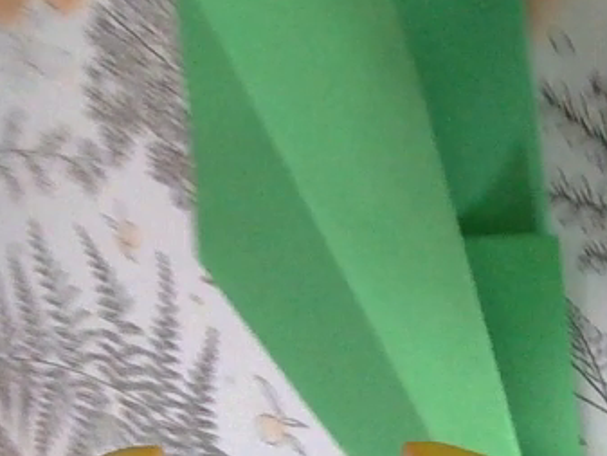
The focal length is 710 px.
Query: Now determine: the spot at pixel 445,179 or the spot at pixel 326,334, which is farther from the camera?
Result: spot at pixel 326,334
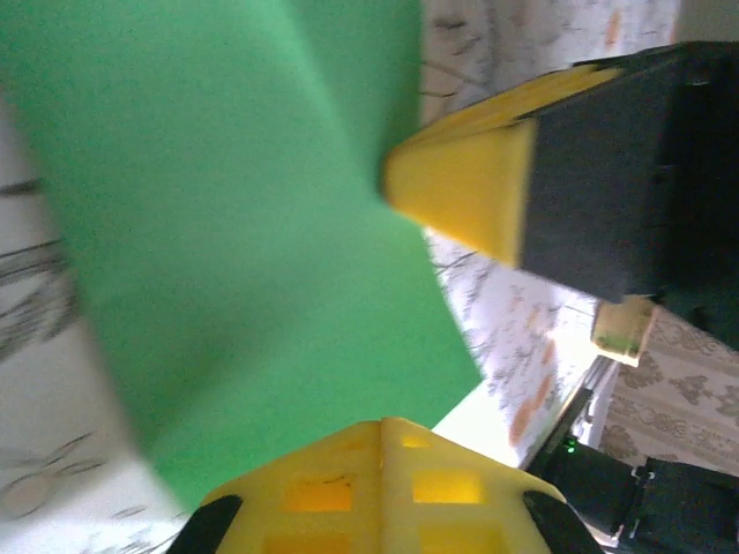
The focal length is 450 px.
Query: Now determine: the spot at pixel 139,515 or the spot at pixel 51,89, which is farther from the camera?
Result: spot at pixel 139,515
